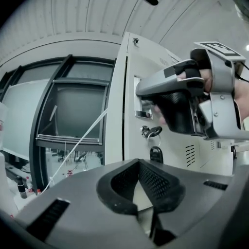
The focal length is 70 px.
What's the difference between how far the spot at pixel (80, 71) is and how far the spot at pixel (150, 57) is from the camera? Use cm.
Depth difference is 84 cm.

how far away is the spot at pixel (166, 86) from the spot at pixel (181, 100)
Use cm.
Roughly 4 cm in a straight line.

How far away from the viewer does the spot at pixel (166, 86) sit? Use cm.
It's about 8 cm away.

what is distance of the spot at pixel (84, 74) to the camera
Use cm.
The camera is 108 cm from the spot at pixel (84, 74).

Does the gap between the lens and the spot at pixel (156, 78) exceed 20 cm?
no

